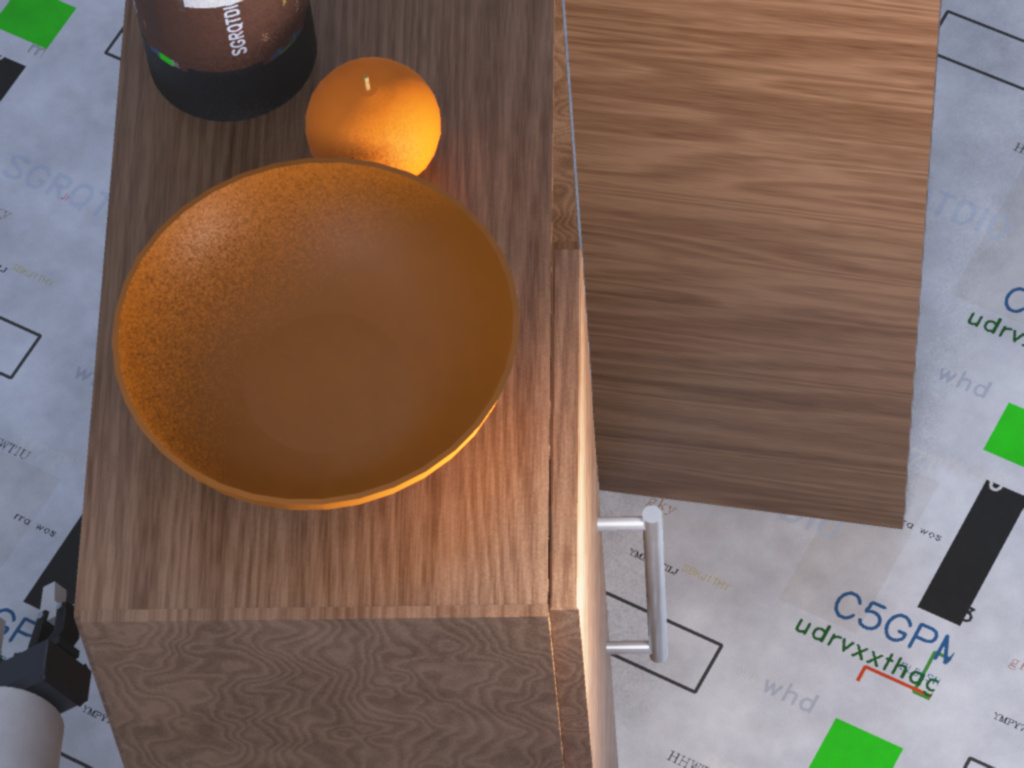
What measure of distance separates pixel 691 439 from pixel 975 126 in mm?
372

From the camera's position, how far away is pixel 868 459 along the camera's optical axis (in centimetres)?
241.7

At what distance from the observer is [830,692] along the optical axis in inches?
95.77

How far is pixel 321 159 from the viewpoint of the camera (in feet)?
6.078

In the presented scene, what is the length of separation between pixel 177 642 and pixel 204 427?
0.105 meters

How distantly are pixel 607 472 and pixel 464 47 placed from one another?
59.6 cm

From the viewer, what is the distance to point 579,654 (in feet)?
5.974

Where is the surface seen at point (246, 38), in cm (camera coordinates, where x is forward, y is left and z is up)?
(187.9, 13.2, 17.2)

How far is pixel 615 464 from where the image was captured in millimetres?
2482

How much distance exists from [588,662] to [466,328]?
18.5 cm

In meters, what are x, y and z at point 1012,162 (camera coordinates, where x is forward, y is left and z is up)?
(2.636, -0.350, 0.155)

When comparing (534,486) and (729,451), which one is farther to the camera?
(729,451)

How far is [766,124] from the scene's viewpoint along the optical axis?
2.117 m

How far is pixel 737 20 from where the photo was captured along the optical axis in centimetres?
203.8

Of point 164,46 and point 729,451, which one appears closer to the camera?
point 164,46

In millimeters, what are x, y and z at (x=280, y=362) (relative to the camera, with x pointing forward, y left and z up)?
(1854, 114, 11)

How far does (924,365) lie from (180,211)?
2.762 ft

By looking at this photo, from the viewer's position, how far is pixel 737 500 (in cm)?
249.4

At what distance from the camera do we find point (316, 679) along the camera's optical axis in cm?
183.9

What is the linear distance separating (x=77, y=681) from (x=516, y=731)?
39.2 cm
